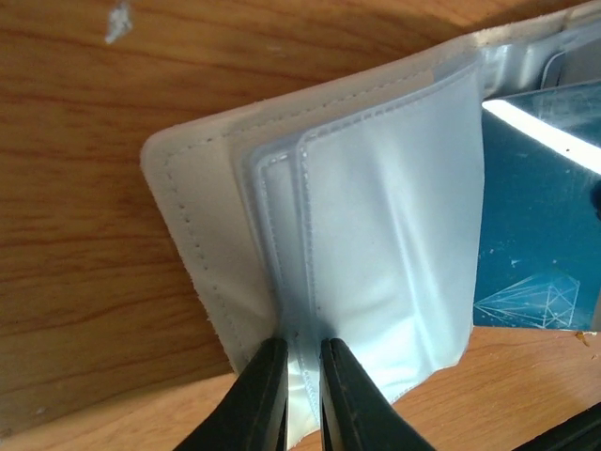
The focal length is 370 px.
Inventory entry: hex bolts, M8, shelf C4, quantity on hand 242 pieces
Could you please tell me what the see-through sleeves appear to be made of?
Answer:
Clear, flexible plastic
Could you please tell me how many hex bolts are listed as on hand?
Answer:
The entry lists 242 pieces on hand.
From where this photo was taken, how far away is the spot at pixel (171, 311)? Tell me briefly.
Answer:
Depth: 3.1 in.
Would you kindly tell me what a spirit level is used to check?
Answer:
Whether a surface is level or plumb
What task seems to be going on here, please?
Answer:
Possibly handling an open card holder
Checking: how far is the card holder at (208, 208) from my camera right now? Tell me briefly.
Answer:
Roughly 2.7 in from the viewpoint.
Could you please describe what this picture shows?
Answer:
A pale, stitched wallet-like holder with clear plastic sleeves and a blue card lies on a wood-grain surface, with two dark gripper fingertips at the bottom edge.
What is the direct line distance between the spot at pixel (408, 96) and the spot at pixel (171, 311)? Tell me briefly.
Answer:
About 2.7 in, straight-line.
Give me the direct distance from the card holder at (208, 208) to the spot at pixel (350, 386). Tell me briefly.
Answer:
Somewhere around 1.7 in.
